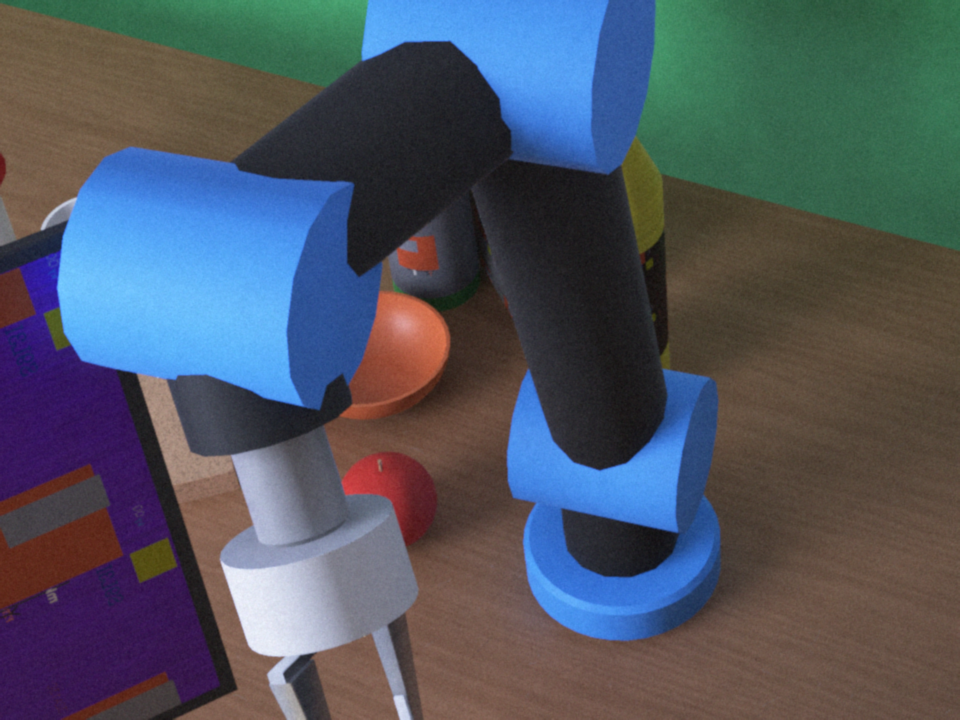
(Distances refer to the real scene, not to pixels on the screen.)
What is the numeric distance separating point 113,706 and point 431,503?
0.31 meters

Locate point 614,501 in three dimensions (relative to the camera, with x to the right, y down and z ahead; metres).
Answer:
(0.083, 0.087, 1.185)

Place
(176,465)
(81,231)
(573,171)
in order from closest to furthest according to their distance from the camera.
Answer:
(81,231) < (573,171) < (176,465)

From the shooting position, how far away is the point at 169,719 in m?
1.10

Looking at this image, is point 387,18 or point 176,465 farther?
point 176,465

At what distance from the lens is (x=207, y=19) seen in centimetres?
200.8

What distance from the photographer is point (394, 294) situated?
1.47 meters

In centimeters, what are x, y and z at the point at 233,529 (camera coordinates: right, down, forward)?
(-17.5, 12.0, 137.0)

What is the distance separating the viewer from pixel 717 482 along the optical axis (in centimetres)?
135.7

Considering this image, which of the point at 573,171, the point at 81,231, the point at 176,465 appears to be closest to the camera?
the point at 81,231

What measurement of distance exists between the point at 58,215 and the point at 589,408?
539mm

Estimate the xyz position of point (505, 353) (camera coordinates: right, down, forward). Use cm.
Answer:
(1.9, -0.5, 146.8)

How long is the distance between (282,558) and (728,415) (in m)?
0.61

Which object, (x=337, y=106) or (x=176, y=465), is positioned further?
(x=176, y=465)

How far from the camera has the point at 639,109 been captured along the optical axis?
0.92 meters

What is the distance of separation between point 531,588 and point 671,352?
24.6 centimetres

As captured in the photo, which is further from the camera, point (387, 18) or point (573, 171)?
point (573, 171)

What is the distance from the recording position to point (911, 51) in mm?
1604

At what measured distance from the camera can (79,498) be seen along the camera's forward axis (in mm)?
962

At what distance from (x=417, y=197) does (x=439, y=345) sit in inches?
23.68

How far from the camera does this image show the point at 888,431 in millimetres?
1375

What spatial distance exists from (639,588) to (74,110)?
0.77 metres

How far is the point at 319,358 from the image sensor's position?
832 mm
